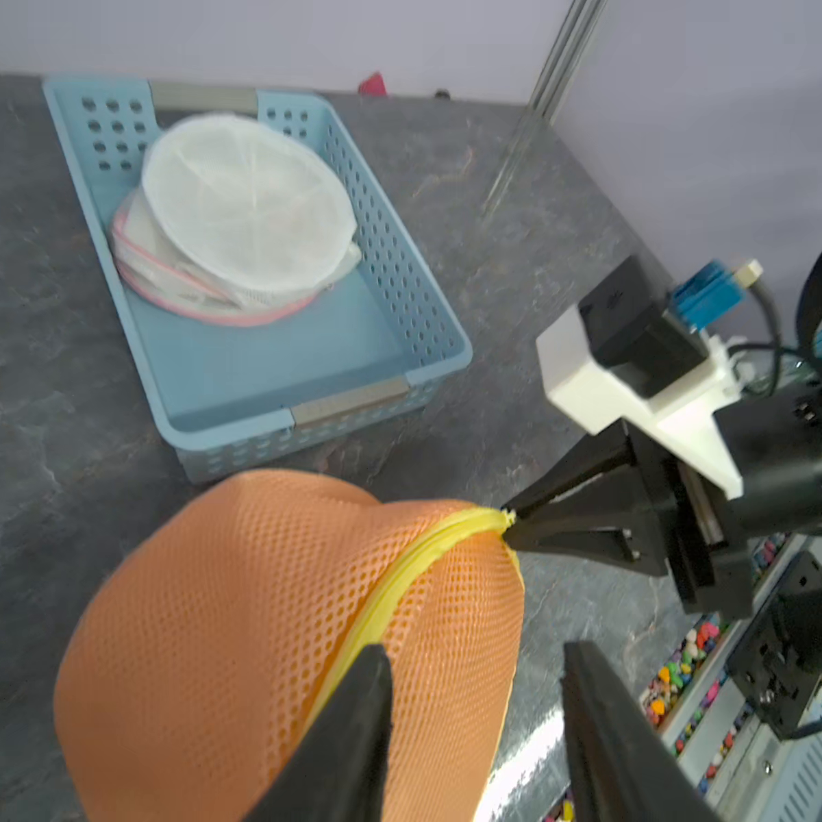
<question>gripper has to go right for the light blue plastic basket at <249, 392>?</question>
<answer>Nope</answer>
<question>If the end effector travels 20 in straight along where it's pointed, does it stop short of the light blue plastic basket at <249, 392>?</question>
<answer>Nope</answer>
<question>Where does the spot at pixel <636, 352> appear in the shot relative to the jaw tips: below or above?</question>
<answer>Above</answer>
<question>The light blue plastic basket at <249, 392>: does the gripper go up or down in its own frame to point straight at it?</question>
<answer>Down</answer>
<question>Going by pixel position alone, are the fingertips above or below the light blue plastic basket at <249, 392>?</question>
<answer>Below</answer>
